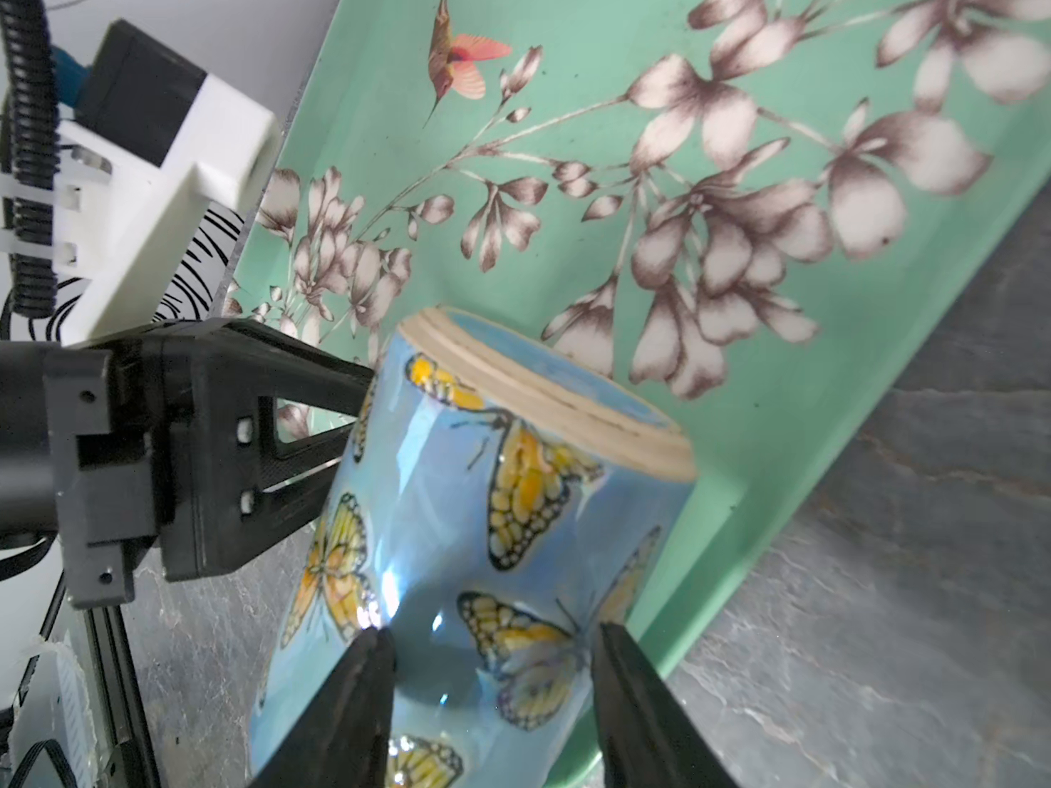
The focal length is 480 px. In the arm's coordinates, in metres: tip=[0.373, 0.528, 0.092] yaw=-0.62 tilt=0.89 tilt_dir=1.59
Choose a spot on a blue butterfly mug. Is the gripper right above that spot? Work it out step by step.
Blue butterfly mug: pixel (516, 481)
Where the gripper would land: (488, 648)
Gap right in the picture ≈ 0.012 m
Gap up in the picture ≈ 0.030 m
Picture right, in the arm's axes = (cos(yaw), sin(yaw)) = (cos(-0.62), sin(-0.62)) = (0.814, -0.581)
Picture up, in the arm's axes = (-sin(yaw), cos(yaw)) = (0.581, 0.814)
Move = gap right × picture right + gap up × picture up = 0.012 × (0.814, -0.581) + 0.030 × (0.581, 0.814) = (0.027, 0.017) m
Goal = tip + move = (0.373, 0.528) + (0.027, 0.017) = (0.400, 0.545) m
Length of the move = √(0.027² + 0.017²) = 0.032 m
Lined up (within 0.02 m)? 0.032 ≥ 0.02, so no
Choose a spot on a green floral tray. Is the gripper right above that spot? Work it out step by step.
Green floral tray: pixel (715, 172)
Where the gripper would land: (488, 648)
Gap right in the picture ≈ 0.040 m
Gap up in the picture ≈ 0.119 m
Picture right, in the arm's axes = (cos(yaw), sin(yaw)) = (cos(-0.62), sin(-0.62)) = (0.814, -0.581)
Picture up, in the arm's axes = (-sin(yaw), cos(yaw)) = (0.581, 0.814)
Move = gap right × picture right + gap up × picture up = 0.040 × (0.814, -0.581) + 0.119 × (0.581, 0.814) = (0.102, 0.074) m
Goal = tip + move = (0.373, 0.528) + (0.102, 0.074) = (0.475, 0.602) m
Length of the move = √(0.102² + 0.074²) = 0.126 m
Lined up (within 0.02 m)? 0.126 ≥ 0.02, so no
